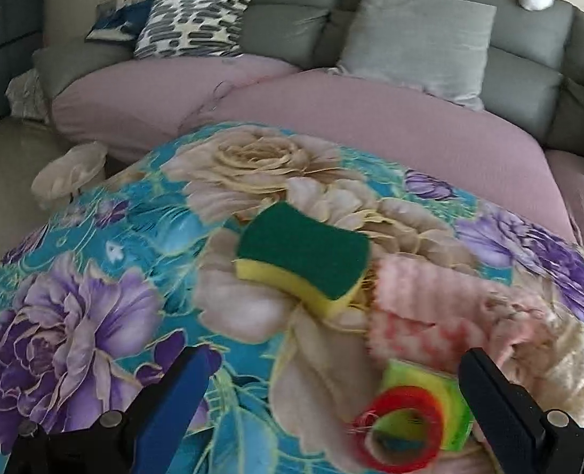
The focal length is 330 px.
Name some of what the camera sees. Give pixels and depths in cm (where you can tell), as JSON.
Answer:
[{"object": "rainbow ring toy", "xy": [408, 425]}, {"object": "pink cloth", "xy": [426, 310], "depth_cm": 23.5}]

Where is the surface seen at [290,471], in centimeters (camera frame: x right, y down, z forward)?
(-0.5, 13.9, 15.9)

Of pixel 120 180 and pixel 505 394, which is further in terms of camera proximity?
pixel 120 180

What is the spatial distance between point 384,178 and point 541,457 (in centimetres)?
37.3

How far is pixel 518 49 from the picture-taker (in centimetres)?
69.8

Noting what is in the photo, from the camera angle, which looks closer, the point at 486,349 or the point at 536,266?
the point at 486,349

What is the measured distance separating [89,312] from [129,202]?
0.142 m

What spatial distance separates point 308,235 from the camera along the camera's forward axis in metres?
0.262

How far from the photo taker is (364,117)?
562mm

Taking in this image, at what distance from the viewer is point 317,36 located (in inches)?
38.30

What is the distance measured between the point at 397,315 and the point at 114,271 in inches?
9.66

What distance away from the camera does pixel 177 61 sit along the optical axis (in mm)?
897

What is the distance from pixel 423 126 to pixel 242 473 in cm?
59.1

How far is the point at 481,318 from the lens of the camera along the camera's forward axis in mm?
190

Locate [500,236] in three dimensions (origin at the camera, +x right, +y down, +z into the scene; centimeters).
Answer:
(24.1, -0.4, 32.6)

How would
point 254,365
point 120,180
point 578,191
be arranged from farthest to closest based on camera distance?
point 578,191 → point 120,180 → point 254,365

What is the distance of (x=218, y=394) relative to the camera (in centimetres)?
19.4

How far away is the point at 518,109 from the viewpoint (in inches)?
28.56
